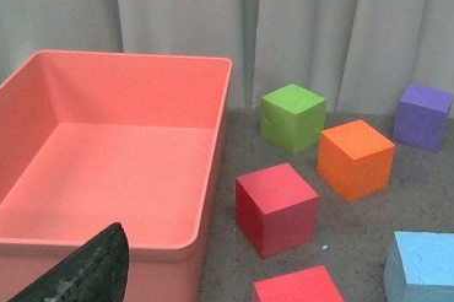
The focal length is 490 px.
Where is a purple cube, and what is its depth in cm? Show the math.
Position in the image: (425, 106)
Edge pixels: (414, 144), (429, 88)
Apparent size = √((429 − 414)² + (144 − 88)²) = 58 px
Physical size ≈ 8.0 cm
Distance from the camera = focal length × physical size ÷ apparent size = 490 × 8.0 ÷ 58 = 67.6 cm
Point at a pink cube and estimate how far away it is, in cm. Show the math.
Position in the image: (275, 200)
Edge pixels: (262, 170), (292, 246)
Apparent size = √((292 − 262)² + (246 − 170)²) = 82 px
Physical size ≈ 8.2 cm
Distance from the camera = focal length × physical size ÷ apparent size = 490 × 8.2 ÷ 82 = 49.0 cm
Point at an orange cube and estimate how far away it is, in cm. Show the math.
Position in the image: (353, 155)
Edge pixels: (356, 120), (356, 199)
Apparent size = 199 − 120 = 79 px
Physical size ≈ 9.5 cm
Distance from the camera = focal length × physical size ÷ apparent size = 490 × 9.5 ÷ 79 = 58.9 cm
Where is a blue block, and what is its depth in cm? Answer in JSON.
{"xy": [430, 280], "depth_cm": 38.7}
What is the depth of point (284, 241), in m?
0.480
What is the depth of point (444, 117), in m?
0.629
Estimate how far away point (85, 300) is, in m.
0.079
